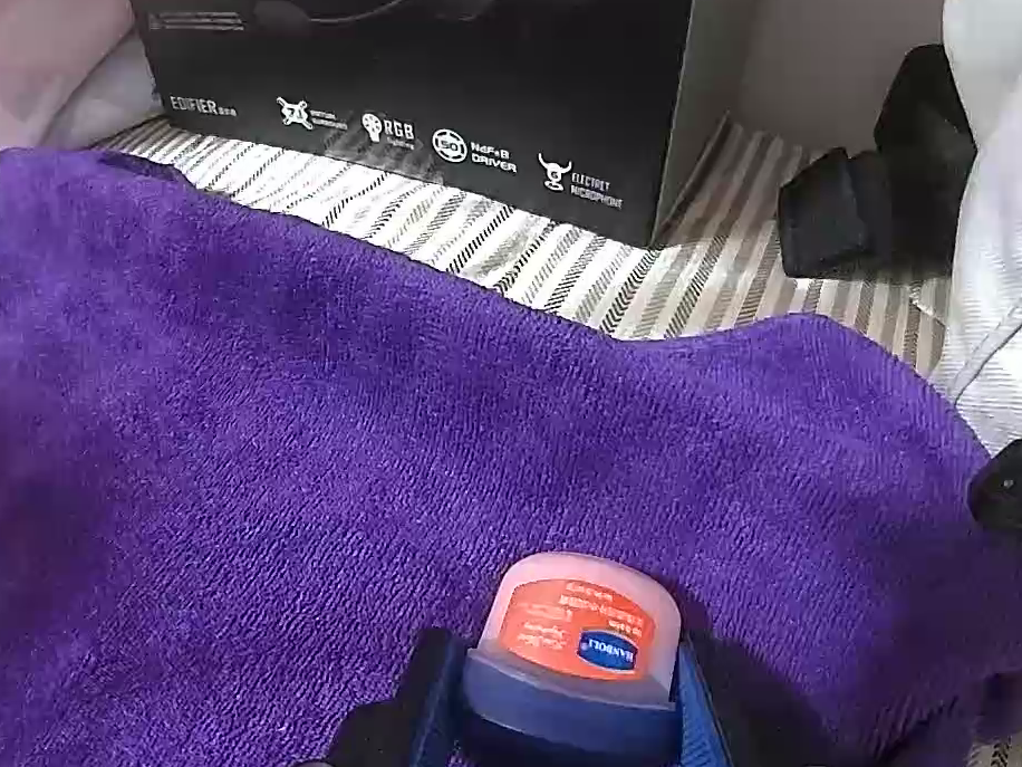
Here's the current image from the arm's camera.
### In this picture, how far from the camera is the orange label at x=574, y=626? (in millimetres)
The camera is 110 mm from the orange label at x=574, y=626.

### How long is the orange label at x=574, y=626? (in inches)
Looks like 1.0 in.

